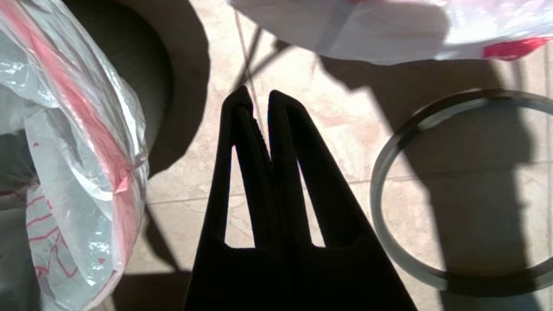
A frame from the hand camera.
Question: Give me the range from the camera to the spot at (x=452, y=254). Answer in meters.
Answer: about 0.590 m

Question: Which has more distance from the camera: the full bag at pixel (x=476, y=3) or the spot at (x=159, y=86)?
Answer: the spot at (x=159, y=86)

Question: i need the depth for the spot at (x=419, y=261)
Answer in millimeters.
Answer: about 599 mm

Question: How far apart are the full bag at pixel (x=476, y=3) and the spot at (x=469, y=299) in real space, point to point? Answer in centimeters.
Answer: about 47.5 cm

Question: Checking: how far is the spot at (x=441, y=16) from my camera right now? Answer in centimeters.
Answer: about 24.3 cm

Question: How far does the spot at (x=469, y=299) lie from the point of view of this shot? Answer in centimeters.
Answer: about 61.2 cm

